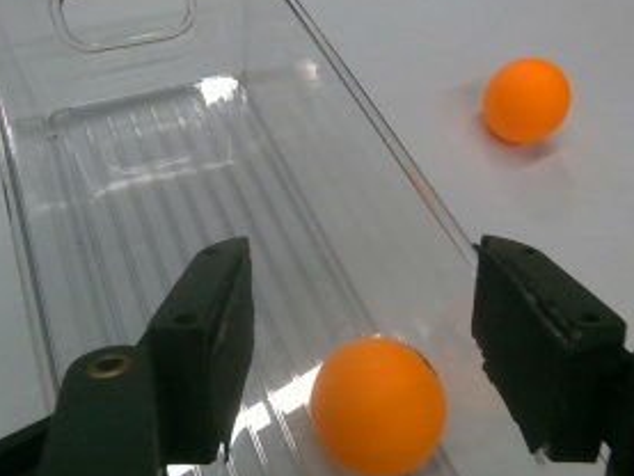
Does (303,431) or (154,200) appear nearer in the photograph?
(303,431)

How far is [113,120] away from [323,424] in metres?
0.167

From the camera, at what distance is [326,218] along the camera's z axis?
8.45 inches

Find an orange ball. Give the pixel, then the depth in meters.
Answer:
(378, 406), 0.140 meters

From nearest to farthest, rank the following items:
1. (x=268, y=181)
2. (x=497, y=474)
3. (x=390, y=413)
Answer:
1. (x=390, y=413)
2. (x=497, y=474)
3. (x=268, y=181)

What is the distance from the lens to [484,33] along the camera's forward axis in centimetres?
30.1

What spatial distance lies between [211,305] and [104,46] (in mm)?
184

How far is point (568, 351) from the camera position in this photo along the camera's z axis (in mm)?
64

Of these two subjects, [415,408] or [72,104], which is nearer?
[415,408]

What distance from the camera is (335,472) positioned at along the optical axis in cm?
16.2

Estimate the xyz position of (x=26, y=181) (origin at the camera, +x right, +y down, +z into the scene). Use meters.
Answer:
(-0.121, -0.023, 0.206)

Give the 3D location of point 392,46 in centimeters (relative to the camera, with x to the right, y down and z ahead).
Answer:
(4.3, -10.8, 28.3)

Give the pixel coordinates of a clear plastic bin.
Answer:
(175, 143)

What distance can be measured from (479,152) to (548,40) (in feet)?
0.379

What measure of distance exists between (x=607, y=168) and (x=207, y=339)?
0.250 meters

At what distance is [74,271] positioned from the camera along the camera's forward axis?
0.188m

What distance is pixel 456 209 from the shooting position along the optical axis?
22.6 centimetres

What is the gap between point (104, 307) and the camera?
18.1 centimetres

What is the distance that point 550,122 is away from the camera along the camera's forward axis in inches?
9.17
